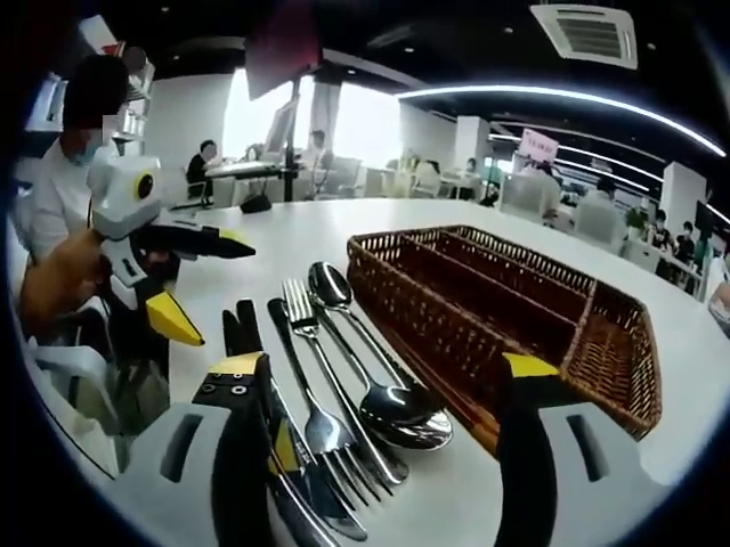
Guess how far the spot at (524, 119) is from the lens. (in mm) Approximately 3242 mm.
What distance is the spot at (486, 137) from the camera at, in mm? The spot at (486, 137) sits about 3984 mm away.
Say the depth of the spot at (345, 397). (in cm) Roughly 14.2 cm from the viewpoint.
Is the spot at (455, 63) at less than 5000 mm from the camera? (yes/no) yes
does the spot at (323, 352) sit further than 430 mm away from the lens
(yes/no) no
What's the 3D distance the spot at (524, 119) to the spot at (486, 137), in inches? I'd say 35.7 in.
